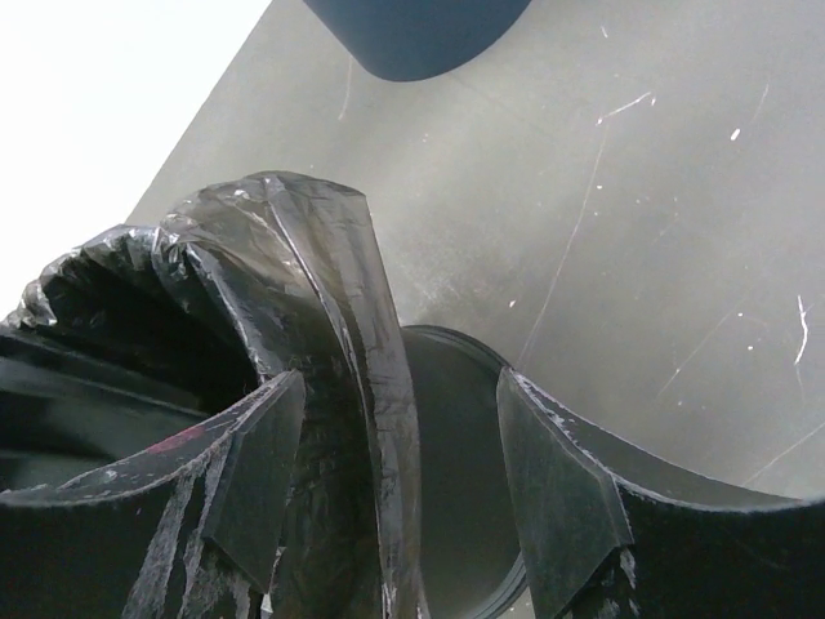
Can you tell me the distance from the gripper's fingers to the dark round container near x=471, y=553 (inches)?
=> Around 10.3 in, I'd say.
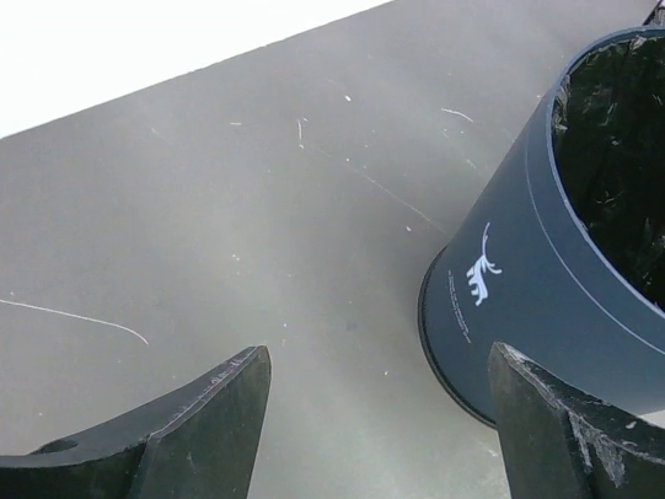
Can you tell me the distance from the gripper's fingers to the trash bin near x=644, y=197 (inches)?
=> Around 13.8 in, I'd say.
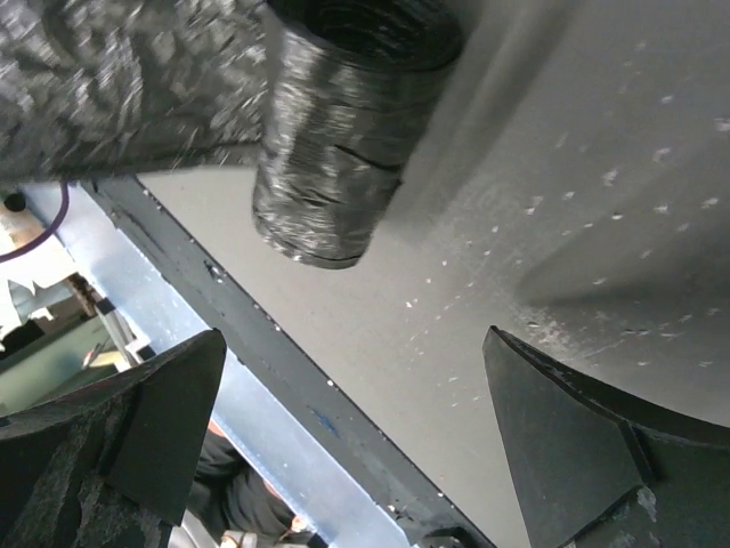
Can you tell me the distance from the gripper's fingers to the black cylinder near x=361, y=67 (inches)?
=> Around 3.3 in, I'd say.
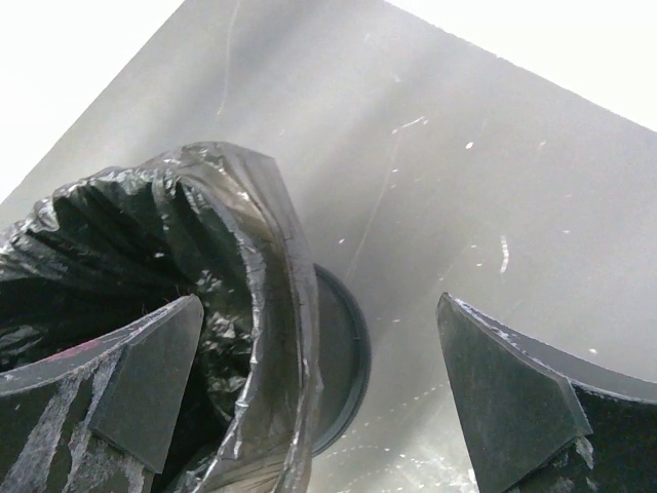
Can you tell me the distance from the gripper's fingers to the trash bin near x=130, y=252 (inches)?
=> Around 9.3 in, I'd say.
